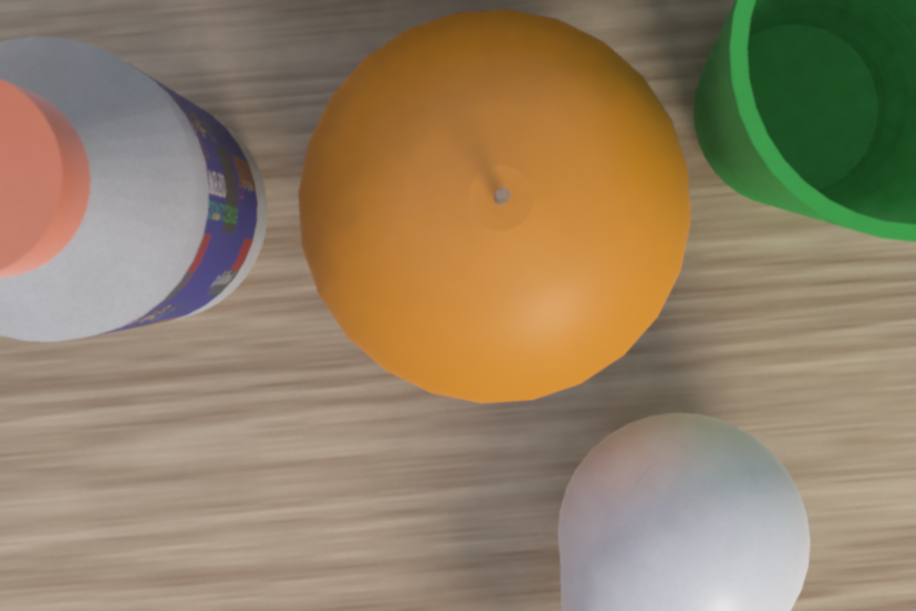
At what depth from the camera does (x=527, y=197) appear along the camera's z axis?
209mm

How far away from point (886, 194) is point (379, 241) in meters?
0.109

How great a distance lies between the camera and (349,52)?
28.1cm

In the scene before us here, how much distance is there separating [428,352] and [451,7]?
10.0 centimetres

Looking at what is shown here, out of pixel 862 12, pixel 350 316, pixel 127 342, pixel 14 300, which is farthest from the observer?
pixel 127 342

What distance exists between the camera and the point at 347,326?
0.764 ft

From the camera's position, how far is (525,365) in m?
0.222

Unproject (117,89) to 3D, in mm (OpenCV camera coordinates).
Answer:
(-57, -36, 197)

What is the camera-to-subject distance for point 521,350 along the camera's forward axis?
219 mm

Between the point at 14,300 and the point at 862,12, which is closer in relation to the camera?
the point at 14,300

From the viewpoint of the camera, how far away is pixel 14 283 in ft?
0.614

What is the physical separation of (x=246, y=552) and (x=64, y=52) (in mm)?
135

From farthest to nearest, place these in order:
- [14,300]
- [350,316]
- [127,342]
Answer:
[127,342] > [350,316] > [14,300]

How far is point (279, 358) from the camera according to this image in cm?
28.4

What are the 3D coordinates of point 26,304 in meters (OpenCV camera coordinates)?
(-0.071, 0.000, 0.193)

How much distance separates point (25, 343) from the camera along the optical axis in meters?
0.284

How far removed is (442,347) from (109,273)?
62 millimetres

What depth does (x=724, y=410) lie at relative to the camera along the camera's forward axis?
0.934 feet

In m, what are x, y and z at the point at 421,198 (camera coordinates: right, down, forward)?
(-0.007, -0.019, 0.210)

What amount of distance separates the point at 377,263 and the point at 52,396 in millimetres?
112

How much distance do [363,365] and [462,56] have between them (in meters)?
0.094

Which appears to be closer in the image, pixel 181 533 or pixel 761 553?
pixel 761 553

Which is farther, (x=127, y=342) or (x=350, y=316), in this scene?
(x=127, y=342)
